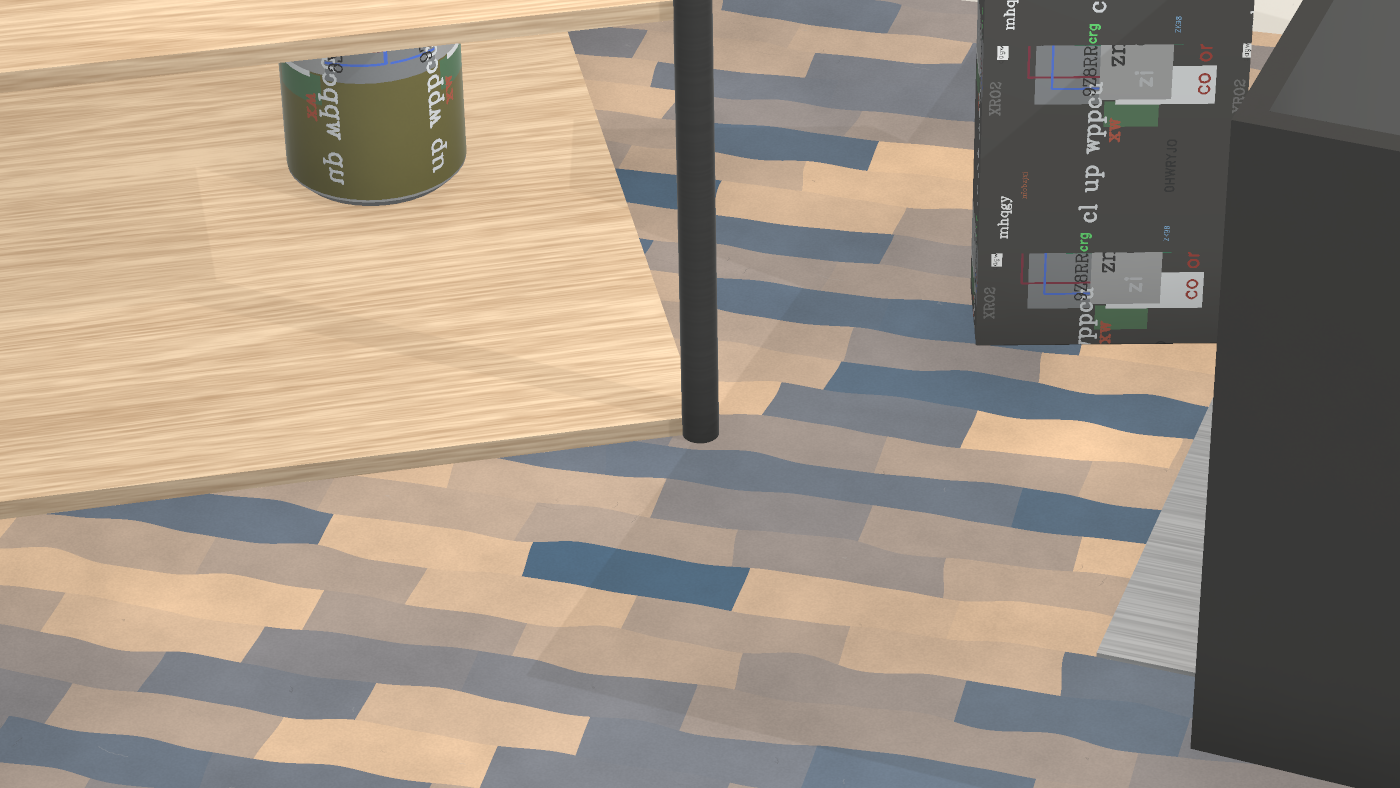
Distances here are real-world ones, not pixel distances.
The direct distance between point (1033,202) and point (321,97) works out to 0.26 m.
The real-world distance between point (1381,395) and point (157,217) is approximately 0.52 m.
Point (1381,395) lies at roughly 1.17 m from the camera.
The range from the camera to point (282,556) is 1.35 m.
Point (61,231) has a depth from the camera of 1.50 m.
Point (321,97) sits 1.49 m from the camera.
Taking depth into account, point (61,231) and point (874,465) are 0.32 m apart.
